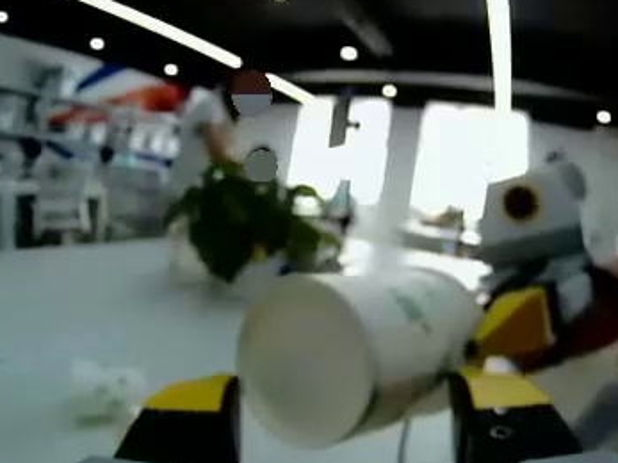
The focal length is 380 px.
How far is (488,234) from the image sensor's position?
0.24 metres

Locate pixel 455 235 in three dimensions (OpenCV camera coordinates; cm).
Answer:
(132.7, 4.8, 328.3)

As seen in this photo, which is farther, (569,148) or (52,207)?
(569,148)

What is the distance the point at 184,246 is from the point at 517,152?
5.21 m

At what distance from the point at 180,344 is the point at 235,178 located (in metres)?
0.37

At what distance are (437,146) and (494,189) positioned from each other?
5.40m

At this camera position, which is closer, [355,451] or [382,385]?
[382,385]

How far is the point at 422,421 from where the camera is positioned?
1.407ft

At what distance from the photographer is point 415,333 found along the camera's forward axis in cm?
11.2

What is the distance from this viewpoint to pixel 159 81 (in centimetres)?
526.1

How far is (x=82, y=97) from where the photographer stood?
4258 millimetres

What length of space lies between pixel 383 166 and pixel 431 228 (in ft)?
6.75

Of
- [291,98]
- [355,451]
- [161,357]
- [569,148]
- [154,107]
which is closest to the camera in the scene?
[355,451]

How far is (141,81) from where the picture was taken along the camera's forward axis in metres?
5.00

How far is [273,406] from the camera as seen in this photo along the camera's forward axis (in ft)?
0.36

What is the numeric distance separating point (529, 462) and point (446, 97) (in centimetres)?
591.4

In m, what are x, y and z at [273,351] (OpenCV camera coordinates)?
(-0.011, 0.037, 0.111)

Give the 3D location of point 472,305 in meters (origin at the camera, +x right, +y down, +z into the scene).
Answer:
(0.071, 0.033, 0.152)

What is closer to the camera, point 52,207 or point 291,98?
point 52,207

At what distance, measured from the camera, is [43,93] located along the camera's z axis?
12.318 ft

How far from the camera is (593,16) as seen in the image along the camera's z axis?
2.23 meters

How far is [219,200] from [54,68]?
492.7 centimetres

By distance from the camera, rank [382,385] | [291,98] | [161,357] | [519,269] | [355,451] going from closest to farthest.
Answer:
[382,385], [519,269], [355,451], [161,357], [291,98]
